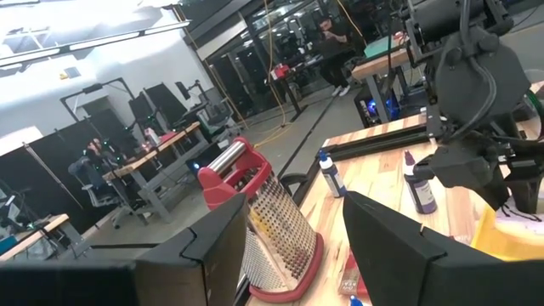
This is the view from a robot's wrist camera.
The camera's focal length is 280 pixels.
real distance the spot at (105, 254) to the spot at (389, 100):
379.5 centimeters
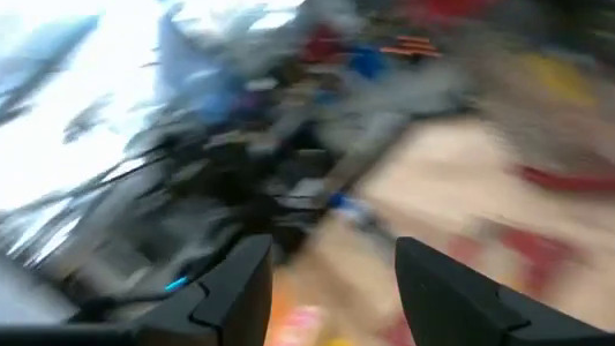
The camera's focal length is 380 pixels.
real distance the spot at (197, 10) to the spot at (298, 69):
92.5 centimeters
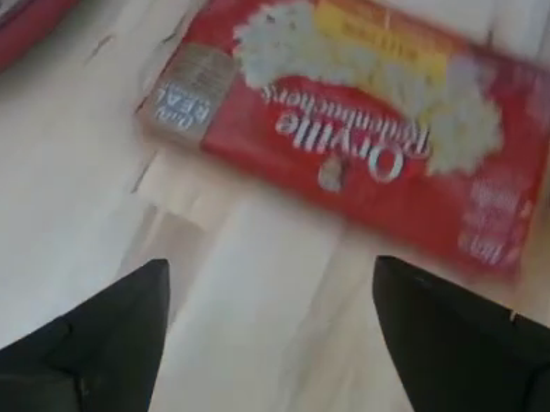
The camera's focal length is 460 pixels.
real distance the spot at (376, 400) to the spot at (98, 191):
13.4 centimeters
